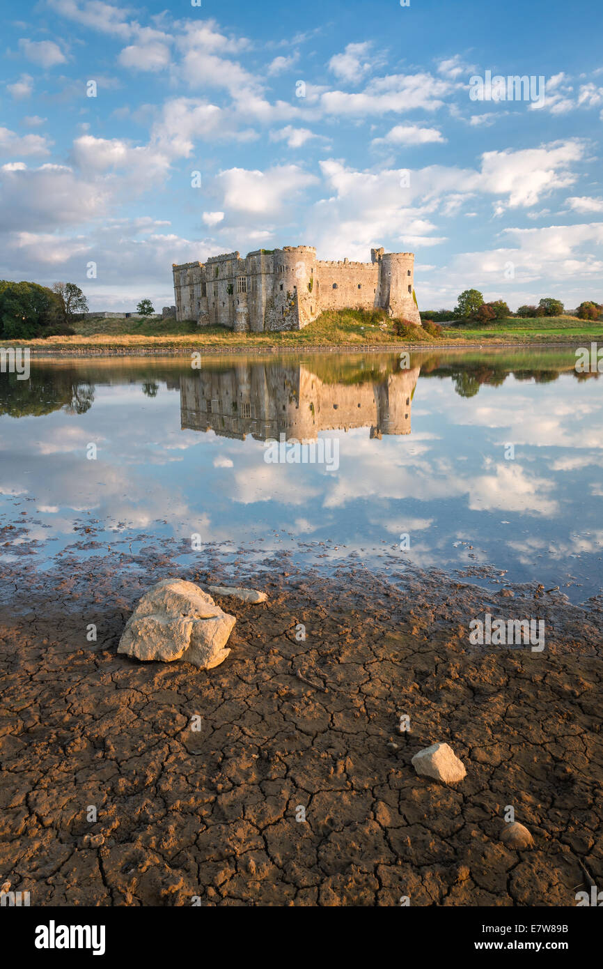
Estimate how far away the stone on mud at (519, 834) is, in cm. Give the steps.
Endpoints: (499, 838), (533, 838)
Real size: about 22.6 cm
Apparent size = 533 - 499 = 34 px
Focal length: about 540 px
Distance from the camera = focal length * real size / apparent size = 540 * 22.6 / 34 = 358.9 cm
